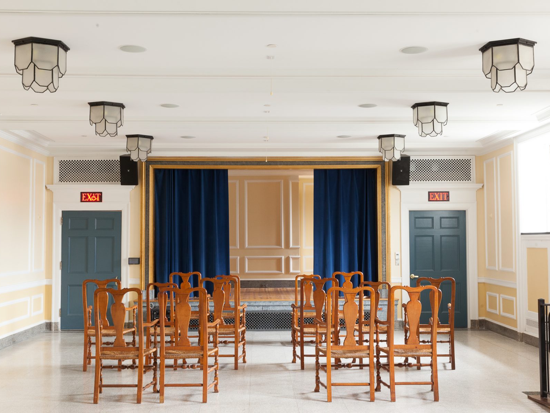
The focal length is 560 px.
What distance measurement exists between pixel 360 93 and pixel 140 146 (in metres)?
3.66

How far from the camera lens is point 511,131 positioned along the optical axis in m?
7.81

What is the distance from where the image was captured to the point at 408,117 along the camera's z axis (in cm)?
689

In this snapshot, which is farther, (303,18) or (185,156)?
(185,156)

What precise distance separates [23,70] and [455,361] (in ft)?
18.1

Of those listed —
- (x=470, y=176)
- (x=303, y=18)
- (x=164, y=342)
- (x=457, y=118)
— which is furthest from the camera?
(x=470, y=176)

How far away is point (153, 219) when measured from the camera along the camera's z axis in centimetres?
948

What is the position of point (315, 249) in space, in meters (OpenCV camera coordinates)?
(0.69, 0.73, 9.67)

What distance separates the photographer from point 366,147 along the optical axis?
903 centimetres

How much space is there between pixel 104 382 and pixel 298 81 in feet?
11.6

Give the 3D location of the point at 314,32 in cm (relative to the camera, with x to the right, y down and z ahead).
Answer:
(29, -125, 405)

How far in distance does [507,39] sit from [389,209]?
17.9 feet

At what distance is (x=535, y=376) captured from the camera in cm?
590

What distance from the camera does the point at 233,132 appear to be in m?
7.83

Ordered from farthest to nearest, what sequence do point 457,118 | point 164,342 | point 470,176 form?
1. point 470,176
2. point 457,118
3. point 164,342

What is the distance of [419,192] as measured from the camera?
9.40 m

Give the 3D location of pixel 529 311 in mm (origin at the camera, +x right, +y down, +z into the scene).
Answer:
(3494, 1446, 7720)

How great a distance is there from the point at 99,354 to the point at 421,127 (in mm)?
3990

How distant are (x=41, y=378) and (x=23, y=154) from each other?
3.69m

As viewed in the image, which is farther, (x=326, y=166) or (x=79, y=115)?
(x=326, y=166)

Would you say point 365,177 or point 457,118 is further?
point 365,177

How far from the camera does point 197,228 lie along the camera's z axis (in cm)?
959

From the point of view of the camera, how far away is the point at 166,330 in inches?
254
